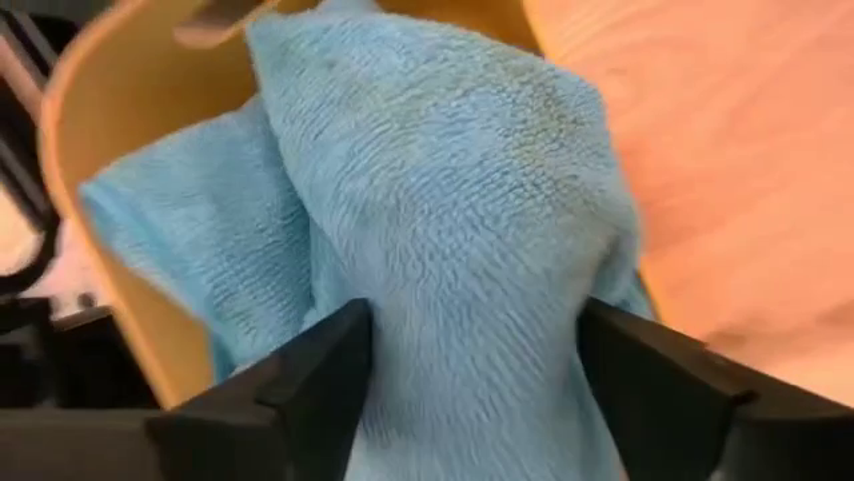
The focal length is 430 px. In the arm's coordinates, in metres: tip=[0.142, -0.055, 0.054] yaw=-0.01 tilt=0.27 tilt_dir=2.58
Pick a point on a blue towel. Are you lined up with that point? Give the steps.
Blue towel: at (441, 215)
Going straight down, the gripper lands at: (470, 320)
Offset right in the picture ≈ -0.004 m
Offset up in the picture ≈ 0.029 m
Picture right, in the arm's axes = (cos(yaw), sin(yaw)) = (cos(-0.01), sin(-0.01)) = (1.000, -0.010)
Picture up, in the arm's axes = (-sin(yaw), cos(yaw)) = (0.010, 1.000)
Move = offset right · picture right + offset up · picture up = -0.004 · (1.000, -0.010) + 0.029 · (0.010, 1.000) = (-0.004, 0.029) m
New position = tip + move = (0.142, -0.055) + (-0.004, 0.029) = (0.138, -0.026) m
Distance to move = √((-0.004)² + 0.029²) = 0.029 m
Lined up (within 0.02 m)? 0.029 ≥ 0.02, so no
